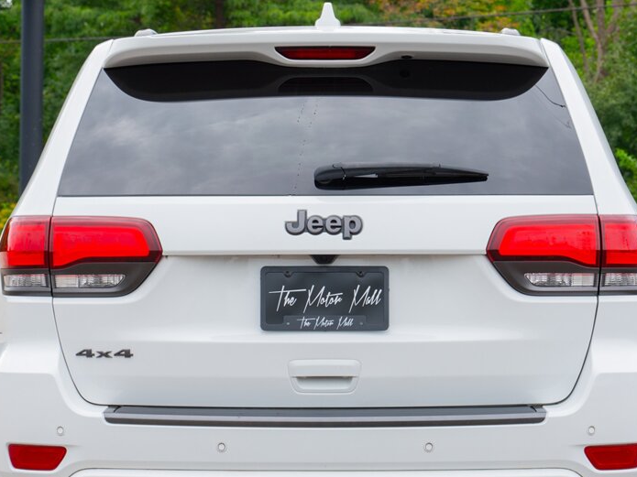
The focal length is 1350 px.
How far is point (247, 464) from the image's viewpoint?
3.49 m

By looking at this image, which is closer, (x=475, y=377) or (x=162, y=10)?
(x=475, y=377)

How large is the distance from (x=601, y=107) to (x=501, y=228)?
28544 millimetres

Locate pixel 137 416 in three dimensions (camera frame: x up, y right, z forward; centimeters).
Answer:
(-47, -47, 353)

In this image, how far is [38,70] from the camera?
45.0ft

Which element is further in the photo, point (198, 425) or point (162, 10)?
point (162, 10)

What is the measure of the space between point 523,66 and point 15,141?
149 feet

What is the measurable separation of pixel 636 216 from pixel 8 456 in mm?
1827

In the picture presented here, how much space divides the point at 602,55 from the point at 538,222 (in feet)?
127

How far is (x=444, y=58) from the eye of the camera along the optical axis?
12.6ft

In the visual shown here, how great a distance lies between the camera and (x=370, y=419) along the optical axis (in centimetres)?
349

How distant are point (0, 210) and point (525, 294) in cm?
3934

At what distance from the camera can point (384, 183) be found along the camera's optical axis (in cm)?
363

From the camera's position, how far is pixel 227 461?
3487mm

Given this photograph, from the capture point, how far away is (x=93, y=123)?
3858 millimetres

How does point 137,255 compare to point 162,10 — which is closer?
point 137,255

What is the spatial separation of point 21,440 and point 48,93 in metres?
43.6

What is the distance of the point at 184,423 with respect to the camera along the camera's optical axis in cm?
350

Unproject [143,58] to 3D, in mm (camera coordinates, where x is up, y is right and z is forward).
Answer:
(519, -504, 3912)

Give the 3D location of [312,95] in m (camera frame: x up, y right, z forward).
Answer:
(0.40, -0.02, 3.83)

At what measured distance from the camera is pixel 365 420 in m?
3.48
